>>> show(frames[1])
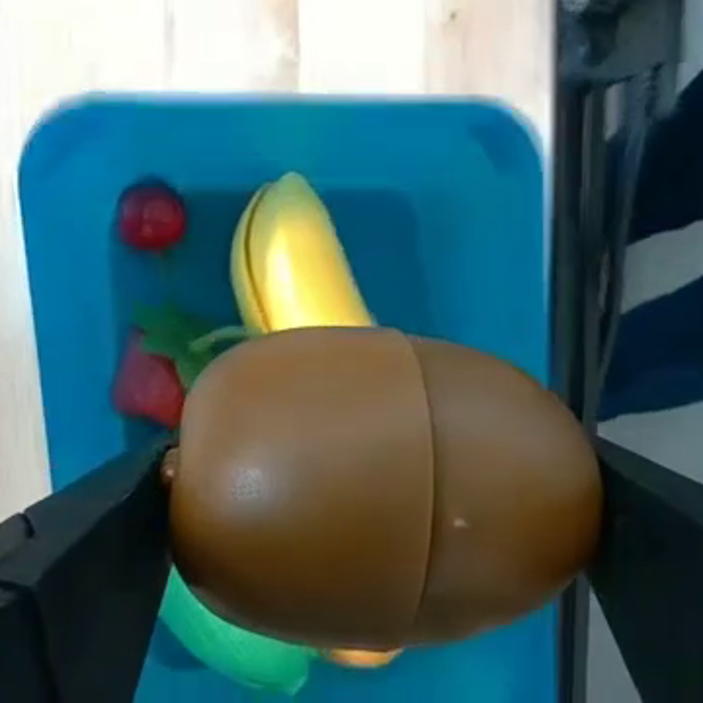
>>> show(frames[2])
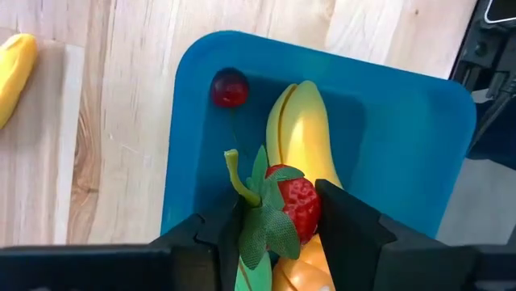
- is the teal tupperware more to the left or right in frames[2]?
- right
